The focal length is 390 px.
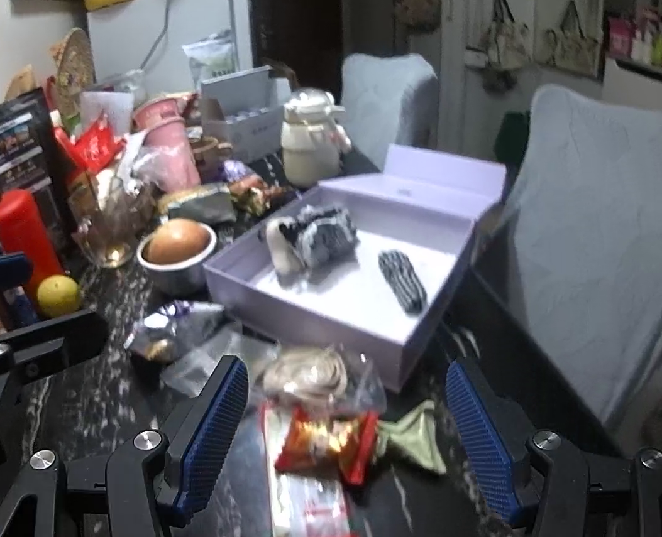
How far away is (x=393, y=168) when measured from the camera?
2.279ft

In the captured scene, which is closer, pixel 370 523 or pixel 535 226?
pixel 370 523

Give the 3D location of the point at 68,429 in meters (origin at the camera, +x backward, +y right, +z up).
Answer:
(-0.282, -0.250, -0.154)

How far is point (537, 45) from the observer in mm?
1833

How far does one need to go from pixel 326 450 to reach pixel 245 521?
3.32 inches

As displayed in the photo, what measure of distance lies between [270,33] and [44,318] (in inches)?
150.85

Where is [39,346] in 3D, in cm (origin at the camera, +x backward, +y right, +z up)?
(-10.2, -9.8, -2.7)

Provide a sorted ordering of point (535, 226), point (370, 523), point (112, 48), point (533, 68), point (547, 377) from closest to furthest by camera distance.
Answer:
point (370, 523) < point (547, 377) < point (535, 226) < point (112, 48) < point (533, 68)

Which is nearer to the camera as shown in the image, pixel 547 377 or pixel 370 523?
pixel 370 523

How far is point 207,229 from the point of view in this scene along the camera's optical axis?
17.87 inches

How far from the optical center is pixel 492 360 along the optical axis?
1.104 feet

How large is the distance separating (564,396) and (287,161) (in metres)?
0.542

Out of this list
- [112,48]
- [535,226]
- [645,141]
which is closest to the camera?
[645,141]

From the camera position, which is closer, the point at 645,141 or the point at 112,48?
the point at 645,141

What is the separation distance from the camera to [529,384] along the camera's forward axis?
309 mm

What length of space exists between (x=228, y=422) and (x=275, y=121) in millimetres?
805

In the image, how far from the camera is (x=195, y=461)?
0.238 feet

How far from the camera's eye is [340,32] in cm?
344.7

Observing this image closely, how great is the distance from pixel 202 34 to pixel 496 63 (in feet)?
5.208

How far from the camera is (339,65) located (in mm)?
3635

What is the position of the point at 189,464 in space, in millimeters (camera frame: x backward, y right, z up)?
(-70, -30, -41)

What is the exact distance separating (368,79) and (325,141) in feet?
1.325

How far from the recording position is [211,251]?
42.3 centimetres
